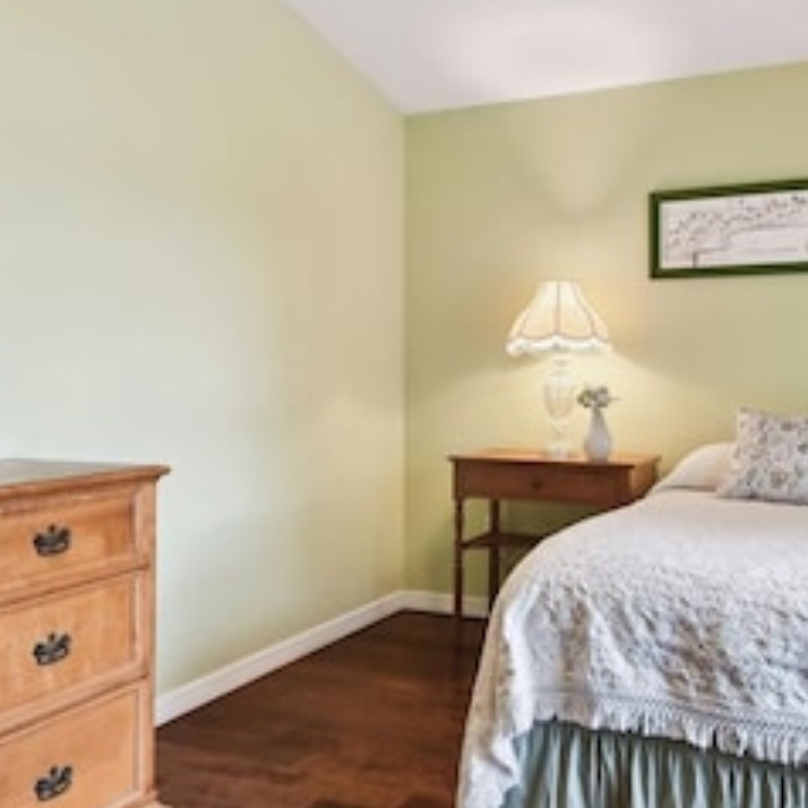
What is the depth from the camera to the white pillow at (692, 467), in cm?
330.9
